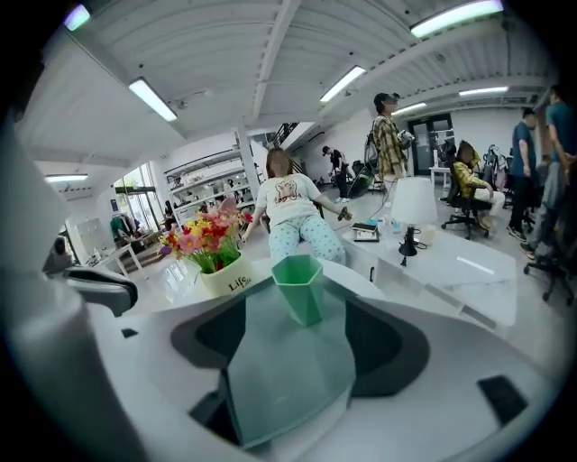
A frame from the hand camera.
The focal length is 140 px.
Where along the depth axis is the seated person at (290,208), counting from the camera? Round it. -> Its depth is about 98cm.
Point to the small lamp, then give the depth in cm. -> (413,208), 45cm
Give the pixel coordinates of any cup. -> (300,286)
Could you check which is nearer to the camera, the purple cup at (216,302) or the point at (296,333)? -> This image doesn't seem to have a purple cup in it.
